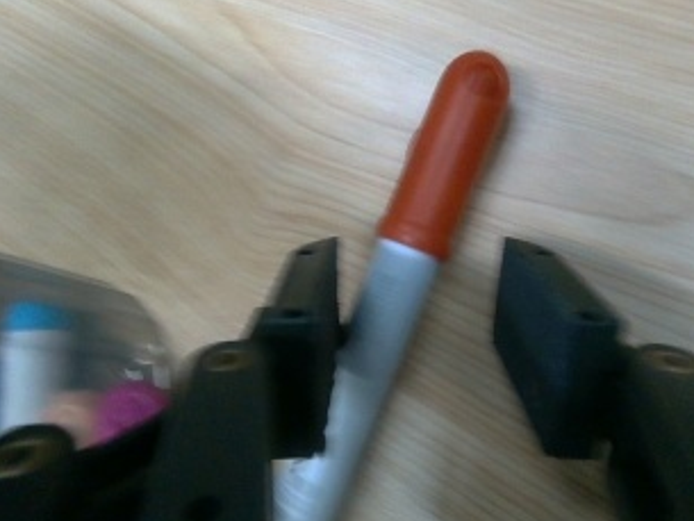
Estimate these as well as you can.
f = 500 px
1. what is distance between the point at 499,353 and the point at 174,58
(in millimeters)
131 mm
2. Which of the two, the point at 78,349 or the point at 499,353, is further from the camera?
the point at 78,349
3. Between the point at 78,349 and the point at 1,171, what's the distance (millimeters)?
83 mm
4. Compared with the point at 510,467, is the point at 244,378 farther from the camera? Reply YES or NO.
NO
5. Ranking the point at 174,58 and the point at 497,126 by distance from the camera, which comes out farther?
the point at 174,58
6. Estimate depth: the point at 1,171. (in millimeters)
175 mm
